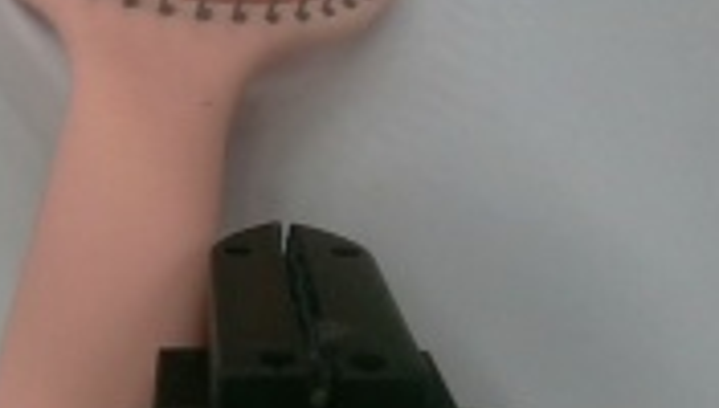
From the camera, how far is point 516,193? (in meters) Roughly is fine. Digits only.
0.14
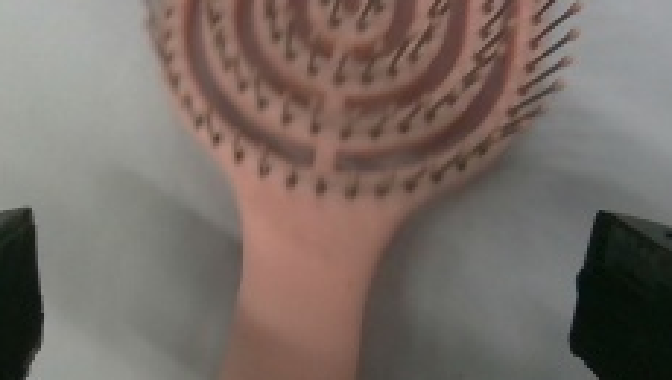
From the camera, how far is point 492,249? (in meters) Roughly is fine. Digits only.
0.12
